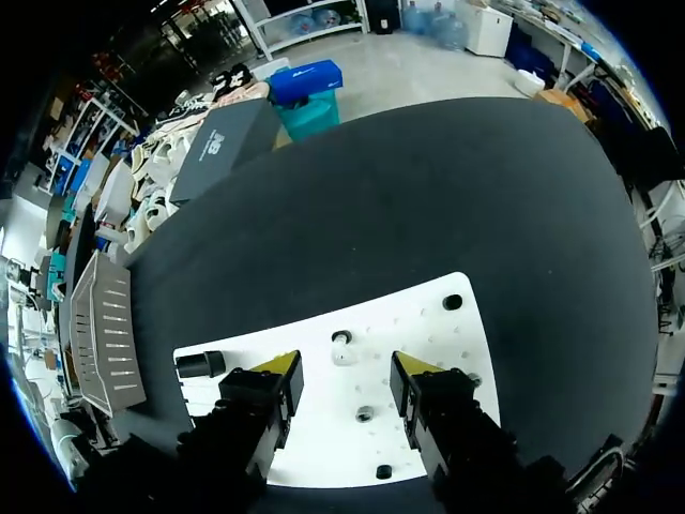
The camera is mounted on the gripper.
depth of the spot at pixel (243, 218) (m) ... 0.206
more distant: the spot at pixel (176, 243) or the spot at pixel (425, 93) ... spot at pixel (425, 93)
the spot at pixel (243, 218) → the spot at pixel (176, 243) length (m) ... 0.116
